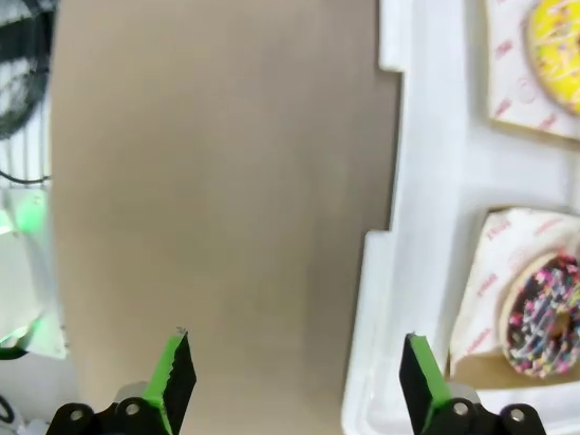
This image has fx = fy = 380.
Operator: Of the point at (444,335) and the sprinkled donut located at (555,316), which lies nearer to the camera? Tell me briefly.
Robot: The sprinkled donut located at (555,316).
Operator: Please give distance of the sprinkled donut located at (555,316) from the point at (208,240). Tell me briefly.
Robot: Close to 25.2 cm.
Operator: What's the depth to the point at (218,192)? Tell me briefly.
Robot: Somewhere near 25.6 cm.
